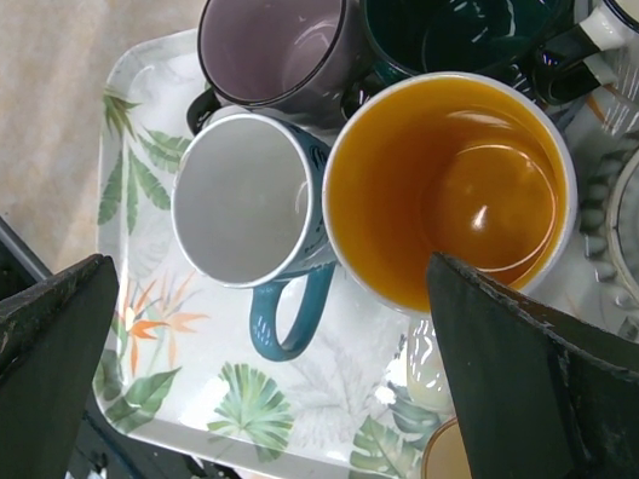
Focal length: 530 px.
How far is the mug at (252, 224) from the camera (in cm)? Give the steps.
Real size ≈ 11.5 cm
Opposite edges: (246, 112), (259, 352)
Size in the image = √((259 - 246)² + (352 - 112)²) = 240 px
Distance from the camera = focal length × real size / size in the image = 530 × 11.5 / 240 = 25.4 cm
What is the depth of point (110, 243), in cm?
43.3
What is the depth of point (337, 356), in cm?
32.6
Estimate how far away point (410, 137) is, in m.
0.23
